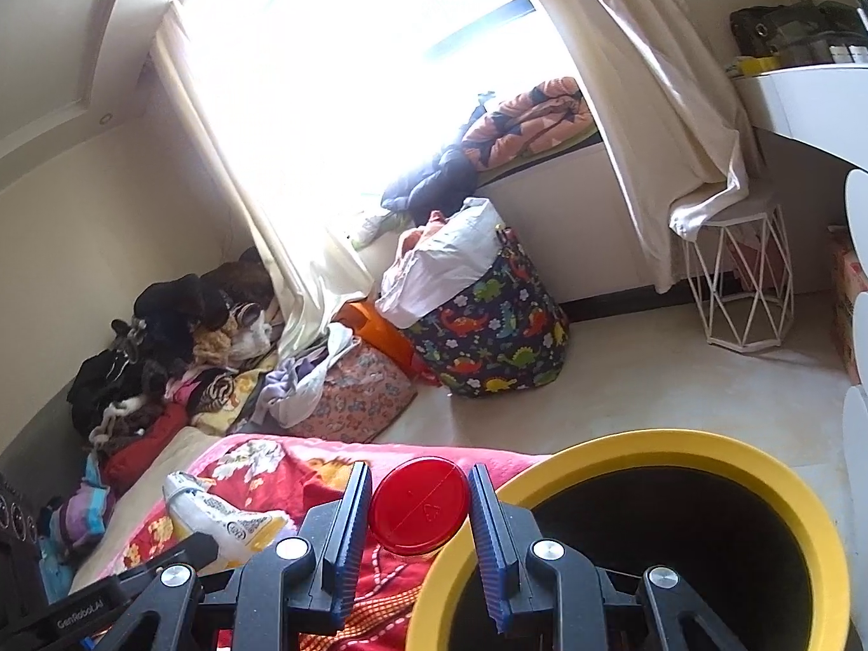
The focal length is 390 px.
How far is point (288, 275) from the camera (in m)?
1.75
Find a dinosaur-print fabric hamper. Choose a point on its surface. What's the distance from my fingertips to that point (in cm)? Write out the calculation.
Where the fingertips would meet: pixel (422, 487), depth ≈ 12.9 cm
Dinosaur-print fabric hamper: pixel (501, 336), depth ≈ 118.6 cm
Ahead = object depth - fingertip depth = 118.6 - 12.9 = 105.7 cm
Right of the fingertips ≈ 25.2 cm
Down from the fingertips ≈ -17.3 cm
Total distance = sqrt(ahead^2 + right^2 + down^2) = sqrt(105.7^2 + 25.2^2 + (-17.3)^2) = 110.0 cm
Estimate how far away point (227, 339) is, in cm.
168.2
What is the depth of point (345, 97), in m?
1.93
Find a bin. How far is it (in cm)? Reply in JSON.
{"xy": [702, 505], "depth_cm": 22.0}
